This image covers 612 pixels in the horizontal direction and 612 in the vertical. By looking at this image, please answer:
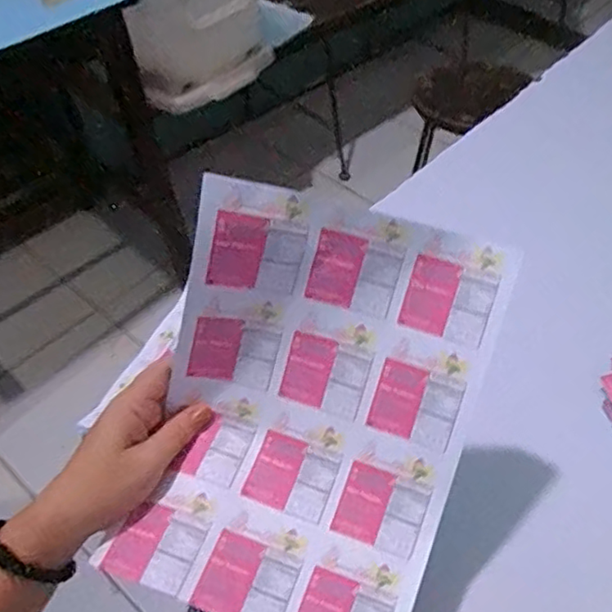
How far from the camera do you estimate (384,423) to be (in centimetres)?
40.5

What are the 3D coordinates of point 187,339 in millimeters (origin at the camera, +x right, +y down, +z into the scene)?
(-78, 23, 409)

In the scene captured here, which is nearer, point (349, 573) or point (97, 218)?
point (349, 573)

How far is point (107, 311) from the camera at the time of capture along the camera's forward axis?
1737mm

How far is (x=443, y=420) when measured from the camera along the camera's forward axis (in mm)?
392

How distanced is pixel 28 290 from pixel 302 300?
1.506 m

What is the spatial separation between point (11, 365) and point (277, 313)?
59.63 inches

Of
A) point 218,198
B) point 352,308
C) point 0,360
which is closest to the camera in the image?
point 218,198

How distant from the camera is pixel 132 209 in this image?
1720mm

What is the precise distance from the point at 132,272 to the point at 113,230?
0.124 metres

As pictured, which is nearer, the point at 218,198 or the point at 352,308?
the point at 218,198

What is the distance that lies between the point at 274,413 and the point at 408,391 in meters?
0.097

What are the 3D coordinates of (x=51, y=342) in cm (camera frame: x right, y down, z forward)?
(-69.0, 10.4, 171.3)

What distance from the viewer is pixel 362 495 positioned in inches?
15.73

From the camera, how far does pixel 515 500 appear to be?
1.577 feet

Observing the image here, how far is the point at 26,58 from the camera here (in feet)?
3.499

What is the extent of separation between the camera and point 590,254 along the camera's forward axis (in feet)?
1.910

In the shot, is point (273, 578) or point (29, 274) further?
point (29, 274)

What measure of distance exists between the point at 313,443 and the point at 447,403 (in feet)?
0.320

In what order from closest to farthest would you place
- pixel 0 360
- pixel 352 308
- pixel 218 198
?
1. pixel 218 198
2. pixel 352 308
3. pixel 0 360

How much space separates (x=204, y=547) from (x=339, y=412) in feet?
0.409

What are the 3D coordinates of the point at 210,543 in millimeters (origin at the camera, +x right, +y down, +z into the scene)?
(-62, 155, 386)

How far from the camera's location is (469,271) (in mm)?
387
